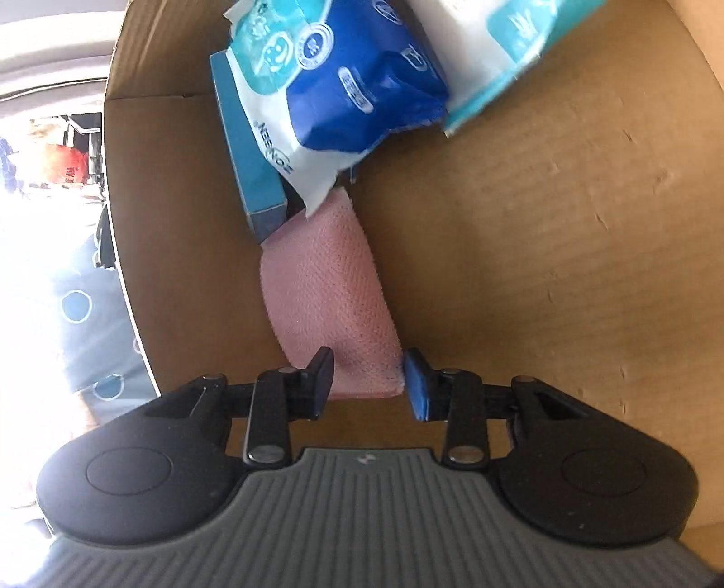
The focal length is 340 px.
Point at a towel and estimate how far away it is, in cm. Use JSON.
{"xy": [330, 308], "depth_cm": 15.9}
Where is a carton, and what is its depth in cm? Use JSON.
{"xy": [246, 153], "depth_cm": 15.4}
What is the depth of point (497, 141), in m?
0.119
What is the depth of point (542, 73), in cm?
9.8
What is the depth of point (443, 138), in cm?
13.5
